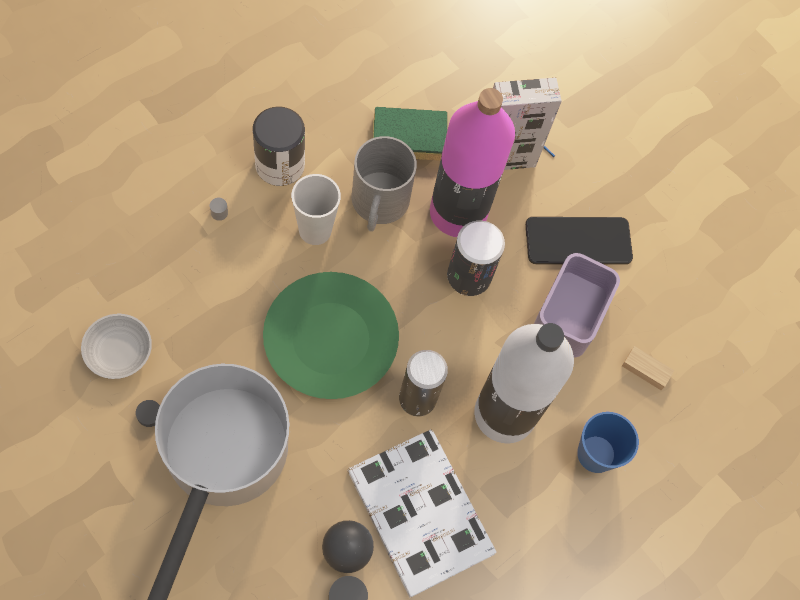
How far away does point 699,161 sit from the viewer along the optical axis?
68.68 inches

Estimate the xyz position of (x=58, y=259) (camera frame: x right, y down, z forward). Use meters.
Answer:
(-0.488, -0.058, 1.595)

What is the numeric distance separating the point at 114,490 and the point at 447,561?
449mm

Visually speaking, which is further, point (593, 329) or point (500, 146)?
point (593, 329)

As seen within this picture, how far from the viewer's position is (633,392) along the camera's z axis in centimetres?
159.0

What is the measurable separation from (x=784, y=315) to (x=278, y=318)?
2.446ft

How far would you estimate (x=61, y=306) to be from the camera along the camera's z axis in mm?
1569

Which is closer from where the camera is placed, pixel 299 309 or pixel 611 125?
pixel 299 309

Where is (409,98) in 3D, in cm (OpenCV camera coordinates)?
(1.5, -31.5, 174.5)

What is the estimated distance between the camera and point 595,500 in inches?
60.07

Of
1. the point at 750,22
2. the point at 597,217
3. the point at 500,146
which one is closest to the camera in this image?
the point at 500,146

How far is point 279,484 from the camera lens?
149.9 centimetres

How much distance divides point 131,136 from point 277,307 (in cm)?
36.1

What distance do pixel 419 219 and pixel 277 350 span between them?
0.976ft

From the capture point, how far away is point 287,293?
1583 millimetres

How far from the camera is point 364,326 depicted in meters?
1.590

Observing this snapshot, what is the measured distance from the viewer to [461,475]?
4.999ft
